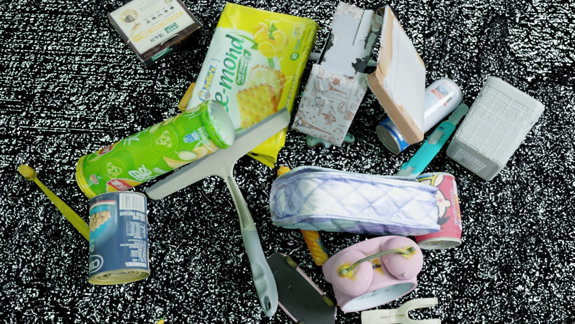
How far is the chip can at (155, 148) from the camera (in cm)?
72.5
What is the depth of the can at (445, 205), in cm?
72.0
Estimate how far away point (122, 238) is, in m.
0.666
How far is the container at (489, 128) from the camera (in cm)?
76.0
